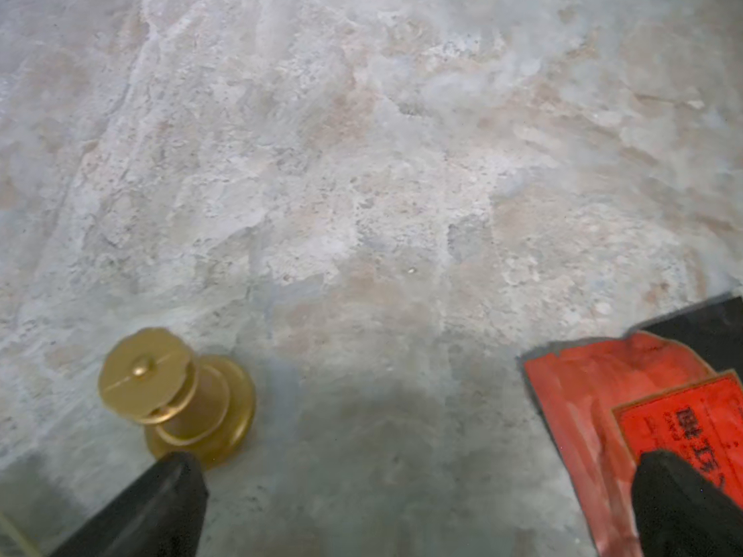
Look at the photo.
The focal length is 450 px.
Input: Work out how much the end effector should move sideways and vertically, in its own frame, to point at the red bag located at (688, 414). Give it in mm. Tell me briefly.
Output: You'd move 84 millimetres to the right and 26 millimetres down.
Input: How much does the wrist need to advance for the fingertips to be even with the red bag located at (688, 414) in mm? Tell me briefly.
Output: Looks like 37 millimetres.
